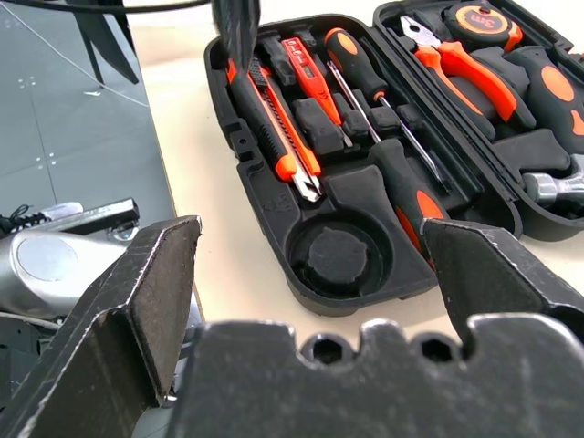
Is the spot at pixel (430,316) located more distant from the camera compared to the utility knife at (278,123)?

No

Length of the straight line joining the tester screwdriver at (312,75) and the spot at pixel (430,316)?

About 19.1 cm

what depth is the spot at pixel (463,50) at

About 28.3 cm

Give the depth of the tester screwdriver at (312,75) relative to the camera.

About 27.5 cm

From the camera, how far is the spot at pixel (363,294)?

About 19.0 cm

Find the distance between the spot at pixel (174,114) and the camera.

About 28.3 cm

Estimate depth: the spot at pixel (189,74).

About 31.0 cm

